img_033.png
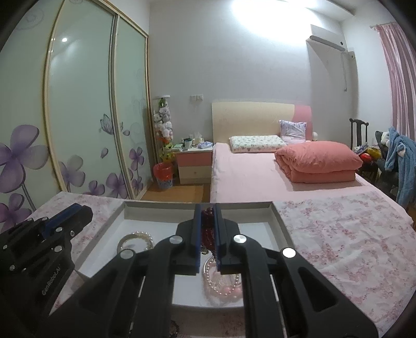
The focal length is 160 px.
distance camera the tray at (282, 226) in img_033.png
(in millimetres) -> 237 mm
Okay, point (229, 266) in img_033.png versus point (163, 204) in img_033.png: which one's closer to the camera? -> point (229, 266) in img_033.png
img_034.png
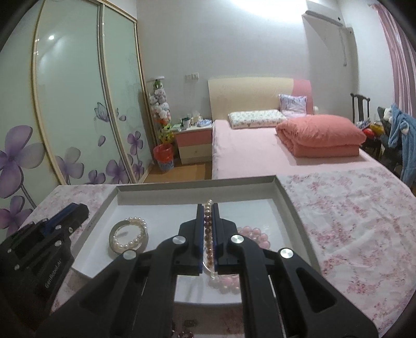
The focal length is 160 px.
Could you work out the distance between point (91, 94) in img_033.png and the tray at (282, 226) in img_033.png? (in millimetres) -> 1474 mm
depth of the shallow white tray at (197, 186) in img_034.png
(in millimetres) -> 289 mm
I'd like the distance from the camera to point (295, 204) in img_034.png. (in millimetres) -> 244 mm
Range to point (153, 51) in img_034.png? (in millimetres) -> 1663 mm
